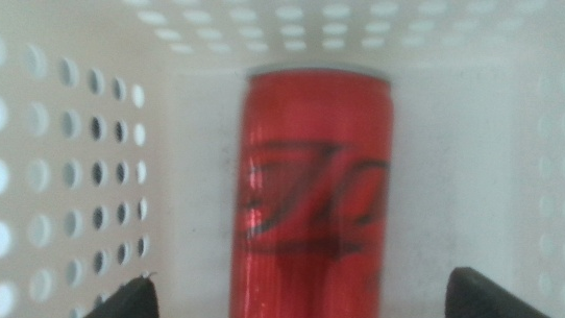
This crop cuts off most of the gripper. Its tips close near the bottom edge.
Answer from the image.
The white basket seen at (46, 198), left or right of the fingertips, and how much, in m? 0.073 m left, approximately.
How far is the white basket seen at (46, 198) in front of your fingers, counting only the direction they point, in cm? Roughly 2.6 cm.
